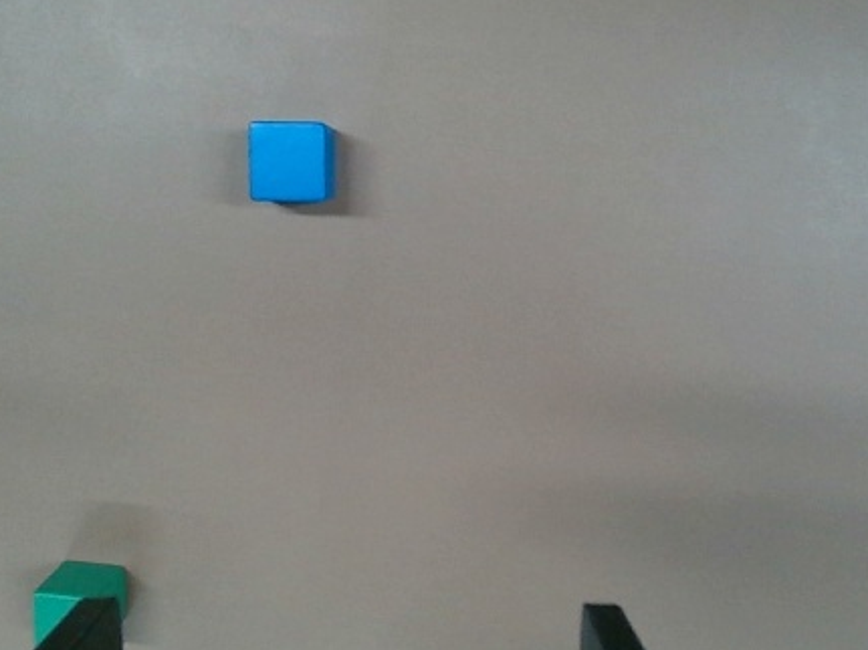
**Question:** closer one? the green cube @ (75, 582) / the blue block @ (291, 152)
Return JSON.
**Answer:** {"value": "blue block"}

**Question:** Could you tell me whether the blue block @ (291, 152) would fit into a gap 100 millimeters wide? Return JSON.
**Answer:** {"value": true}

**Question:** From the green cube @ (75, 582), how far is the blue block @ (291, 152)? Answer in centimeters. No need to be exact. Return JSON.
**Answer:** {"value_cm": 36}

